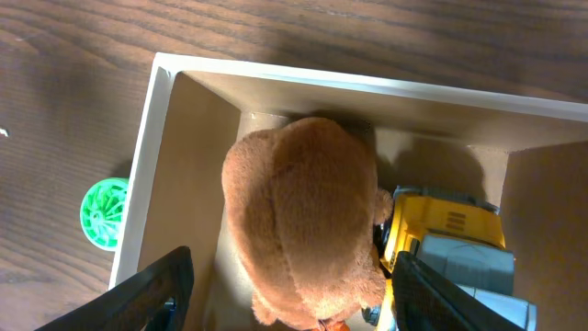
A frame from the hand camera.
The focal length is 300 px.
For someone opposite the camera, to bring the green round toy closer to the brown plush, should I say move it to your right or left?
[A] left [B] right
Answer:
A
If you rotated the image a full 360 degrees, which side of the green round toy would the brown plush be on, left or right?
[A] right [B] left
Answer:
A
Making a collage where they overlap and the real depth order is kept, which of the green round toy or the brown plush goes in front?
[A] the green round toy [B] the brown plush
Answer:
B
